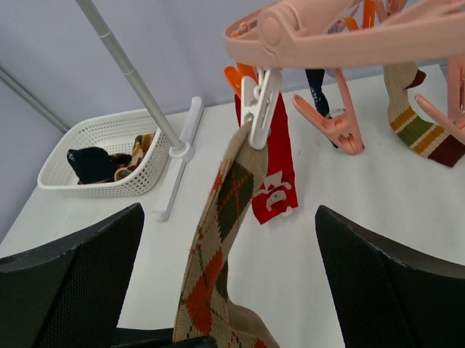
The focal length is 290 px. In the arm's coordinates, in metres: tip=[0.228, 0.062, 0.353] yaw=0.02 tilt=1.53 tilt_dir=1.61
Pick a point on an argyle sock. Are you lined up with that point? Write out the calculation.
Argyle sock: at (221, 217)
Going straight down, the gripper lands at: (317, 323)
Gap right in the picture: about -0.015 m
Gap up in the picture: about 0.010 m
Picture right, in the arm's axes = (cos(yaw), sin(yaw)) = (cos(0.02), sin(0.02)) = (1.000, 0.020)
Picture up, in the arm's axes = (-sin(yaw), cos(yaw)) = (-0.020, 1.000)
Move = gap right * picture right + gap up * picture up = -0.015 * (1.000, 0.020) + 0.010 * (-0.020, 1.000) = (-0.015, 0.010) m
Target = tip + move = (0.228, 0.062) + (-0.015, 0.010) = (0.213, 0.072) m
Length of the move = sqrt((-0.015)^2 + 0.010^2) = 0.018 m
Lined up (within 0.02 m)? 0.018 < 0.02, so yes
